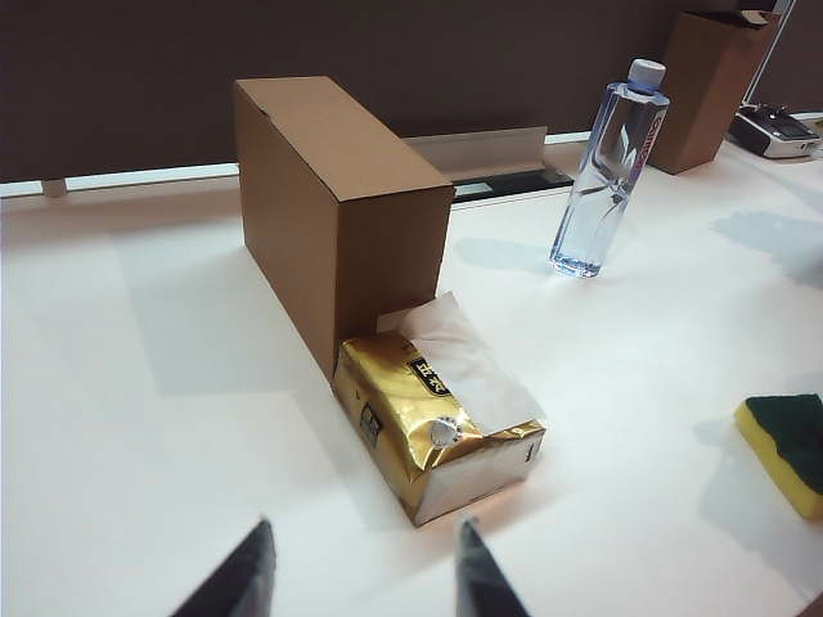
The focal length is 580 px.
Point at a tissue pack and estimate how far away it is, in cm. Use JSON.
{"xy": [439, 462], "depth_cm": 36.6}
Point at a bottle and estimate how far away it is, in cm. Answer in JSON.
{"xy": [633, 109], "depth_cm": 56.8}
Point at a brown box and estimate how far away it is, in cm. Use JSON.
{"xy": [347, 211], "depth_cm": 38.3}
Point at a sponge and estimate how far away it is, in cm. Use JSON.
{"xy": [781, 427], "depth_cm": 48.3}
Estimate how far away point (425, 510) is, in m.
0.383
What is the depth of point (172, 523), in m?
0.366
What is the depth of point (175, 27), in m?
0.596
